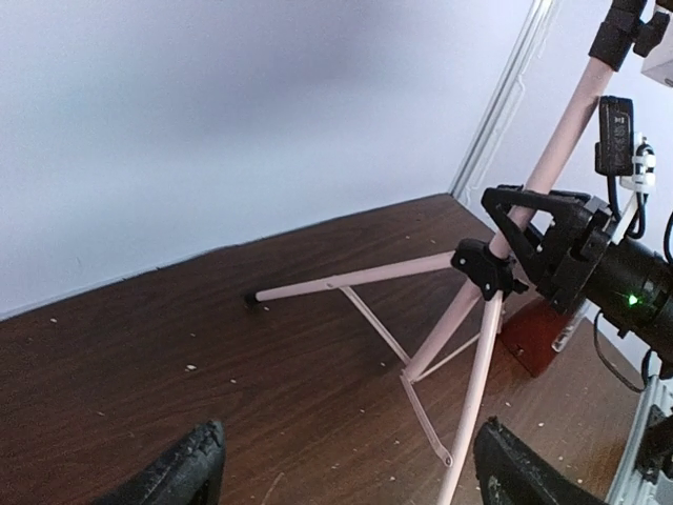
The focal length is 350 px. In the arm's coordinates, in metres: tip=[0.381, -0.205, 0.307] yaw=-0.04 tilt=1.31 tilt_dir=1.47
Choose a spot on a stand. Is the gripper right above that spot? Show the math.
Stand: at (594, 79)
Spot straight below the gripper: below the picture
Gap right in the picture ≈ 0.134 m
Gap up in the picture ≈ 0.172 m
Picture right, in the arm's axes = (cos(yaw), sin(yaw)) = (cos(-0.04), sin(-0.04)) = (0.999, -0.040)
Picture up, in the arm's axes = (-sin(yaw), cos(yaw)) = (0.040, 0.999)
Move = gap right × picture right + gap up × picture up = 0.134 × (0.999, -0.040) + 0.172 × (0.040, 0.999) = (0.141, 0.166) m
Target = tip + move = (0.381, -0.205) + (0.141, 0.166) = (0.522, -0.039) m
Distance to move = √(0.141² + 0.166²) = 0.218 m
Lined up (within 0.02 m)? 0.218 ≥ 0.02, so no
